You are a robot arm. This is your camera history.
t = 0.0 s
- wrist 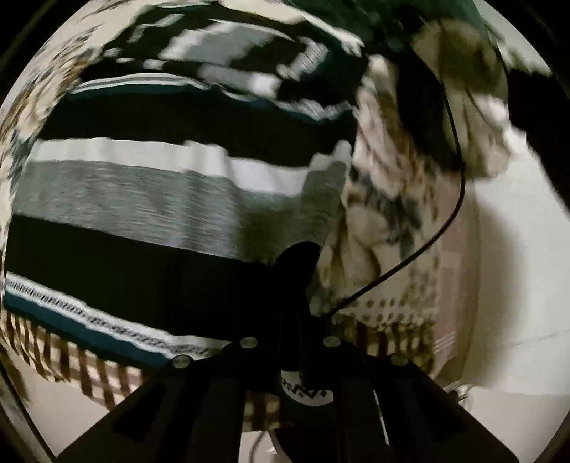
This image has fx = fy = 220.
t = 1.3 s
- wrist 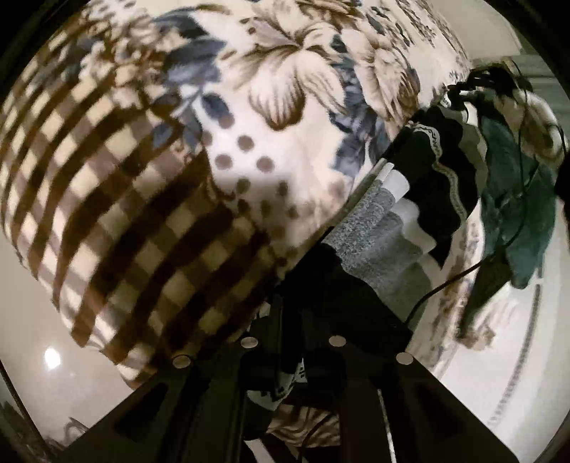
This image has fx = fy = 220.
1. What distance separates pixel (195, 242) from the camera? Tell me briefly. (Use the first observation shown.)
Pixel (195, 242) sits about 17.0 centimeters away.
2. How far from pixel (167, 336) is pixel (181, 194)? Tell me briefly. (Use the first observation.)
Best guess: 12.3 centimeters.
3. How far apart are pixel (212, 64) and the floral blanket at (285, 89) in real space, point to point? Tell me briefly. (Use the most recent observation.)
It comes to 5.4 centimeters.
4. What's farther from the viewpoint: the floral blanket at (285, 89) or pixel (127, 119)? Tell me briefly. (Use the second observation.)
That would be the floral blanket at (285, 89).
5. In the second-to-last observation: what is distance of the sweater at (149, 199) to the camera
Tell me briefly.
Depth: 15.7 centimeters.
